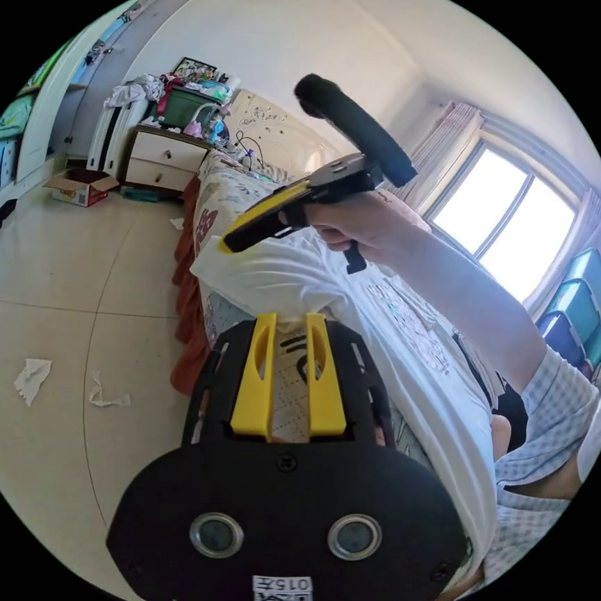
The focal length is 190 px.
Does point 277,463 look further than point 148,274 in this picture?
No

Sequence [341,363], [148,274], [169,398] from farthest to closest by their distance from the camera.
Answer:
[148,274], [169,398], [341,363]

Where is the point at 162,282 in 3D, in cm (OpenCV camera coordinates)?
(-60.1, -8.4, 72.0)

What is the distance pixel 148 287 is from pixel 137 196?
973mm

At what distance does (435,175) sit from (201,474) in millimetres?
2859

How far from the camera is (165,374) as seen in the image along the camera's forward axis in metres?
0.480

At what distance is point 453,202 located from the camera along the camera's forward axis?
1839mm

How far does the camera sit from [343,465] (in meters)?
0.042

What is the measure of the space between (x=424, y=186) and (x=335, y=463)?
280.3 centimetres

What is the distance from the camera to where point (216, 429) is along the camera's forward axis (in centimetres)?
5.5

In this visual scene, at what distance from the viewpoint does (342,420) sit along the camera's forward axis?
61 millimetres

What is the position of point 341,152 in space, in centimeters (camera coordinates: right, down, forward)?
(52.7, -184.0, 200.7)

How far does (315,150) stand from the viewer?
1.868 m

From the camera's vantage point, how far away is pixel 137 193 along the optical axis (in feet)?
3.245

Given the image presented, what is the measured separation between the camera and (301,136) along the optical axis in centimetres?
169.5

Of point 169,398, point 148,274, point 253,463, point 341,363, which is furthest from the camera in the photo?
point 148,274

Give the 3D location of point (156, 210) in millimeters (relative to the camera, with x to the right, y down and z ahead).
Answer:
(-1016, -660, 1077)

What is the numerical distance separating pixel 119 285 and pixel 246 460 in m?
0.886

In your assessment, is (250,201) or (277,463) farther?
(250,201)

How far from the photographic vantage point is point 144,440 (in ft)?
1.030

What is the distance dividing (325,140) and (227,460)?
263.2cm

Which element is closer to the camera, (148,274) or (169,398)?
(169,398)

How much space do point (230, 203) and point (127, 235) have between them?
0.854 metres
